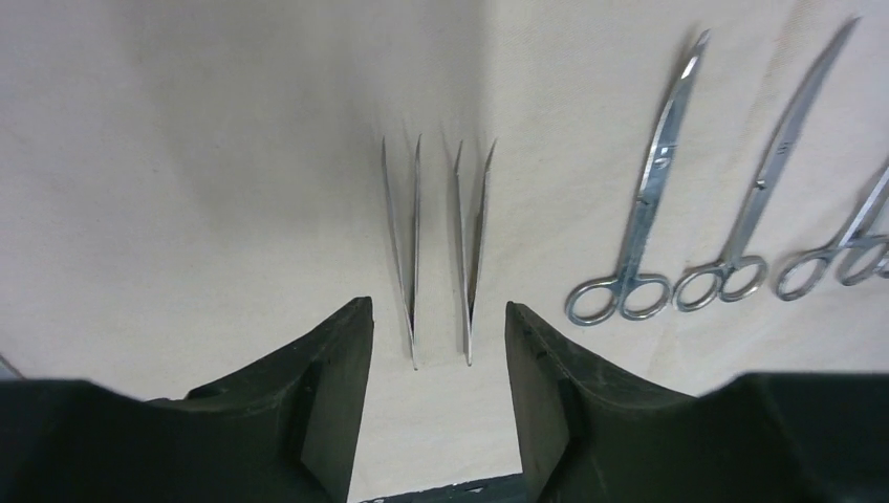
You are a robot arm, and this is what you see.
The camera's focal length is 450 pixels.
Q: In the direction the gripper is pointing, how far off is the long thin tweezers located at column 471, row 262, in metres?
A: 0.037 metres.
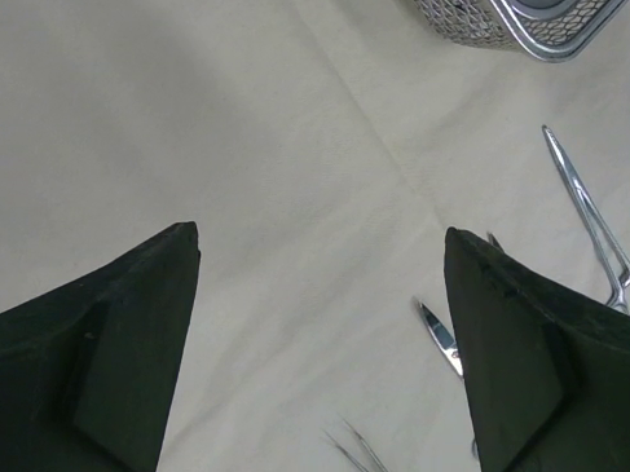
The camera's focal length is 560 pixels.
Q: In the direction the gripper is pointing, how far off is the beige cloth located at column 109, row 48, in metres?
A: 0.097 metres.
